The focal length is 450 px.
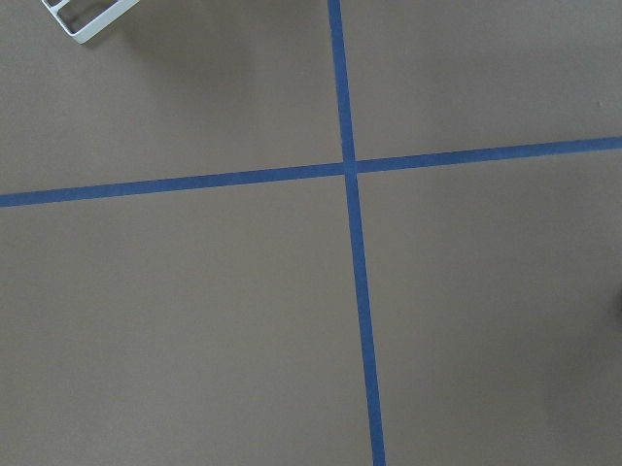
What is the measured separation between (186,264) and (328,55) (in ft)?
0.67

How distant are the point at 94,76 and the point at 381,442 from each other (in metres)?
0.38

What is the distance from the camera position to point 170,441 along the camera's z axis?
14.31 inches

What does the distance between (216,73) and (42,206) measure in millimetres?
176

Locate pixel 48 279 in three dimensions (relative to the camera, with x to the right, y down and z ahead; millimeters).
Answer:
(-212, 35, 363)

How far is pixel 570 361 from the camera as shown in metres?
0.36

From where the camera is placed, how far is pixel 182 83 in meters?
0.36

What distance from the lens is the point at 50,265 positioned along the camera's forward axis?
36.3 cm

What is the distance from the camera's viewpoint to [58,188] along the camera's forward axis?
36.3 cm

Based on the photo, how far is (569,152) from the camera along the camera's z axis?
365 millimetres

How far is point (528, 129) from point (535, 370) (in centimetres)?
19.5

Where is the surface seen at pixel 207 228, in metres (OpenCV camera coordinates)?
(-0.084, -0.006, 0.364)

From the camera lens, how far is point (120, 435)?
363 mm

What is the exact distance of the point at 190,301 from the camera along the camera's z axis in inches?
14.32

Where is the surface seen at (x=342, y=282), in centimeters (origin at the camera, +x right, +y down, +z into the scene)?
(2.5, 3.8, 36.4)

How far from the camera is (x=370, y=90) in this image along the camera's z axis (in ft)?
1.20

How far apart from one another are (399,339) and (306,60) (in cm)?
23.7

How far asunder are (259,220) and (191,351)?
11.8 cm
